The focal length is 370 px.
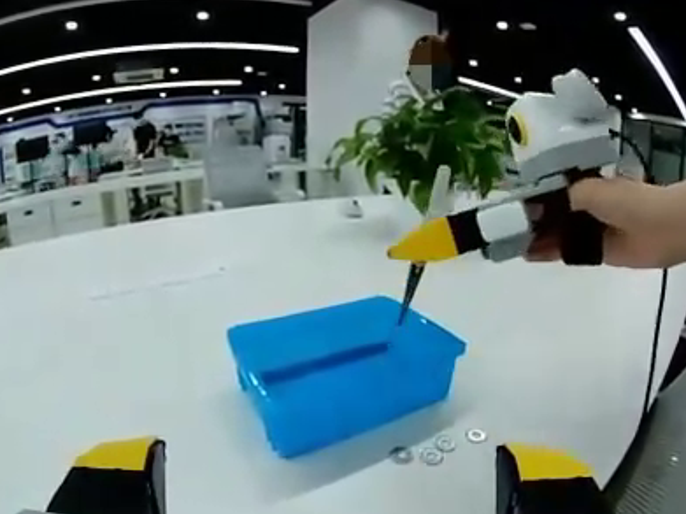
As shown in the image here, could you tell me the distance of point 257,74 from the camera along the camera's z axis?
4.673m

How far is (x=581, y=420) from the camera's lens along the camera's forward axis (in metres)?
0.248

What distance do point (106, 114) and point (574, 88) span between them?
564.3 cm

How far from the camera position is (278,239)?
0.791 meters

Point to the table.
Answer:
[18,372]

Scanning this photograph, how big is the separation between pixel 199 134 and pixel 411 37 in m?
3.132

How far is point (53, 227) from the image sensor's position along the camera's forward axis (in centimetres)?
194.4

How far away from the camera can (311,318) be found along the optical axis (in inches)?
13.19

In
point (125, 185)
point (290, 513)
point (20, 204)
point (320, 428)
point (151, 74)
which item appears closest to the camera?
point (290, 513)

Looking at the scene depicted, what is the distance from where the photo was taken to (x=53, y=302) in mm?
448

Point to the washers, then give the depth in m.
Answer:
[439,444], 0.244 m

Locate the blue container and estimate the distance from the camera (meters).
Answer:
(341, 372), 0.331 meters

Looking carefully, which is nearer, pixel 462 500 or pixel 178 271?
pixel 462 500

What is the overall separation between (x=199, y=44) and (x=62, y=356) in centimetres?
466.9

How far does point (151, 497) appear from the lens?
0.070 metres

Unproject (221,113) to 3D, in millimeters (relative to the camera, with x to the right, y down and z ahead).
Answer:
(-1668, -2008, 4670)

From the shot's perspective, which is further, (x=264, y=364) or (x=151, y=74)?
(x=151, y=74)

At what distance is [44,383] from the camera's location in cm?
26.9

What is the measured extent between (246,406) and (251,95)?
206.41 inches

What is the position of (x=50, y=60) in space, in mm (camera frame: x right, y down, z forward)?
(-3598, -2481, 3003)
